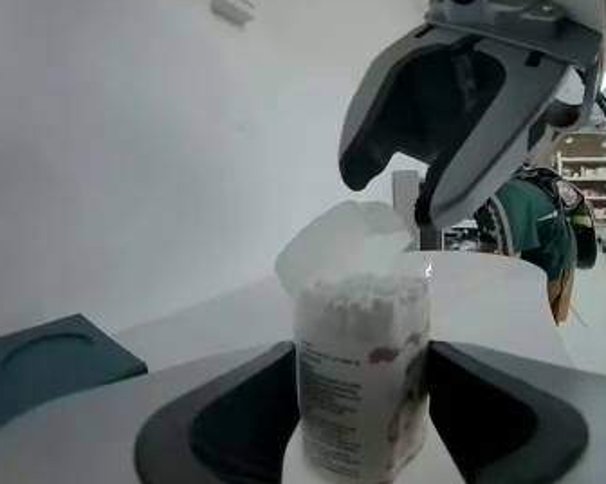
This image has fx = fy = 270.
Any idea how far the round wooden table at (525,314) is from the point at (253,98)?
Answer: I can't answer that: there isn't a round wooden table in the photo.
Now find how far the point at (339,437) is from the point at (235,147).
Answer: The distance of the point at (235,147) from the point at (339,437) is about 51.7 centimetres.
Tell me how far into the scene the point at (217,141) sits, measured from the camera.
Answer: In camera coordinates, the point at (217,141) has a depth of 47.8 centimetres.
